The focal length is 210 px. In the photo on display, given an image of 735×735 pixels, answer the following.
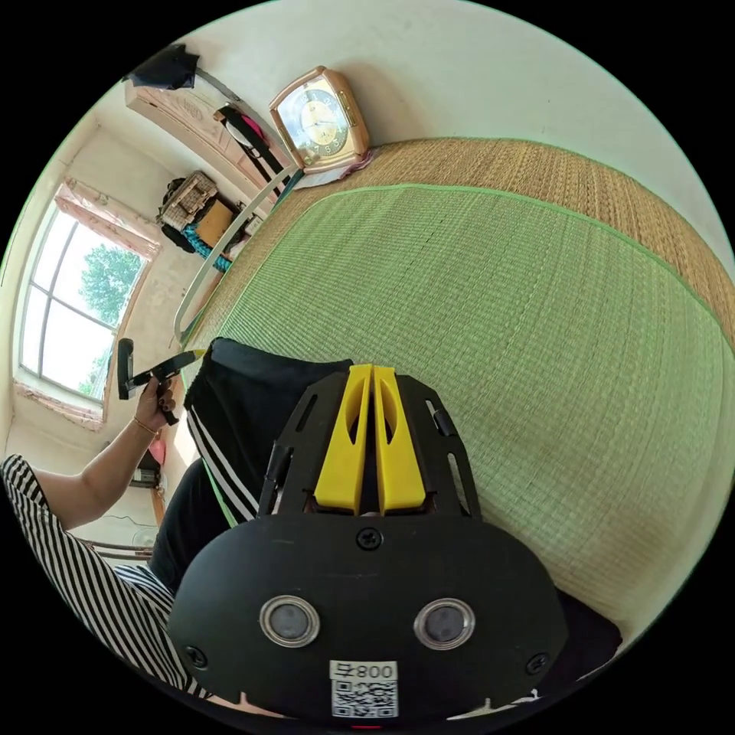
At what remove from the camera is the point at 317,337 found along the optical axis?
13.89 inches

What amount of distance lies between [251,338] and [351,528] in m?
0.509

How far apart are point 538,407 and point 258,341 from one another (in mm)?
507

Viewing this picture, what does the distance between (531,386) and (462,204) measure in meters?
0.325

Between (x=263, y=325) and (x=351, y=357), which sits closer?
(x=351, y=357)

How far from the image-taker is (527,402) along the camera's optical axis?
189mm

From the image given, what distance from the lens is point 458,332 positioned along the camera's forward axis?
0.245 metres

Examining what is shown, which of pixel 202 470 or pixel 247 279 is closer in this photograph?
pixel 202 470

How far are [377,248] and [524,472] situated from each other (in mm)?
396

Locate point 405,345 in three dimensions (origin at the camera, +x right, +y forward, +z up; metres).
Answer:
(0.044, 0.273, 0.037)

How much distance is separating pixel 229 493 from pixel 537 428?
19.23 inches

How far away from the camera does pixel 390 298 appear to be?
0.304 meters

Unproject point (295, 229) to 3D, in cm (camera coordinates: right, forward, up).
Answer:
(-22.9, 53.9, 43.4)

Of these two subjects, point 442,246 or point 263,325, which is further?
point 263,325

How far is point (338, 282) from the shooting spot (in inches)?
14.52

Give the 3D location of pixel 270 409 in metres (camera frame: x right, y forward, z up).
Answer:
(-0.164, 0.326, -0.057)

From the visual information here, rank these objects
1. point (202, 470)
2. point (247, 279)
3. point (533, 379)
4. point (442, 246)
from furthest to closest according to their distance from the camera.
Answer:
point (247, 279), point (202, 470), point (442, 246), point (533, 379)

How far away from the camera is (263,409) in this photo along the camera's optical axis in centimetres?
33.1

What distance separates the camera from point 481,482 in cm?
18.8

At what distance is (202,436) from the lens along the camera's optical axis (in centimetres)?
37.6

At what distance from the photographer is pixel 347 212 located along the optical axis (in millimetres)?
435

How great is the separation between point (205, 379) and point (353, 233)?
18.50 inches

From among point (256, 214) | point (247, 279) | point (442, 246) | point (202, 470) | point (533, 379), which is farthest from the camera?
point (256, 214)
